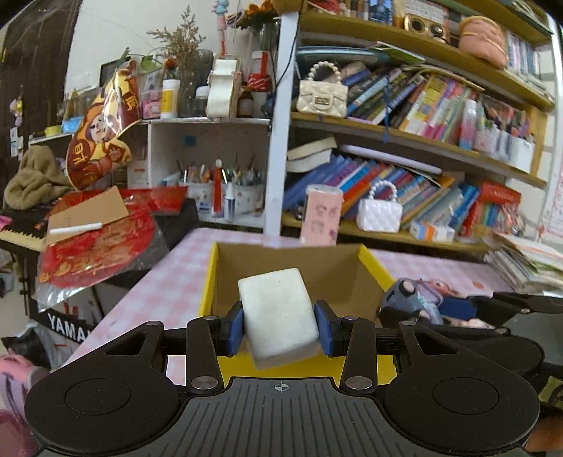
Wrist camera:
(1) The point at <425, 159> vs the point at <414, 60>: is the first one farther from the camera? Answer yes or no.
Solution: Yes.
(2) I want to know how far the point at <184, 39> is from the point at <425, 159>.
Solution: 844 millimeters.
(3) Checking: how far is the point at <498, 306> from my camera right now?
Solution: 145 millimeters.
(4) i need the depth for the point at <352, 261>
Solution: 429 millimeters.
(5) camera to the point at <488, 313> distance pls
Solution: 150 millimeters.
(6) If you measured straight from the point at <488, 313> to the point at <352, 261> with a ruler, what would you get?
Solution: 283 millimeters.
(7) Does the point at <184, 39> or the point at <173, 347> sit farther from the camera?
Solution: The point at <184, 39>.
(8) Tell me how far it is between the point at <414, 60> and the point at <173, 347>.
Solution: 785 millimeters.
